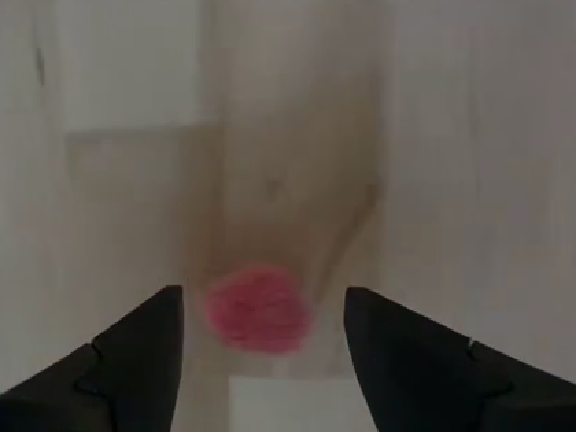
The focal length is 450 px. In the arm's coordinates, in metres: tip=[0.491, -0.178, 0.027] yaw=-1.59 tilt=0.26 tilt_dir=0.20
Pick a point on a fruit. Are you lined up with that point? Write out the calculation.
Fruit: pixel (258, 312)
Going straight down, the gripper lands at: (264, 292)
Offset right in the image ≈ -0.002 m
Offset up in the image ≈ -0.005 m
Image right, in the arm's axes = (cos(yaw), sin(yaw)) = (cos(-1.59), sin(-1.59)) = (-0.019, -1.000)
Image up, in the arm's axes = (-sin(yaw), cos(yaw)) = (1.000, -0.019)
Move = offset right · image right + offset up · image up = -0.002 · (-0.019, -1.000) + (-0.005) · (1.000, -0.019) = (-0.005, 0.002) m
Goal = tip + move = (0.491, -0.178) + (-0.005, 0.002) = (0.486, -0.176) m
Distance to move = √((-0.005)² + 0.002²) = 0.005 m
Lined up (within 0.02 m)? 0.005 < 0.02, so yes
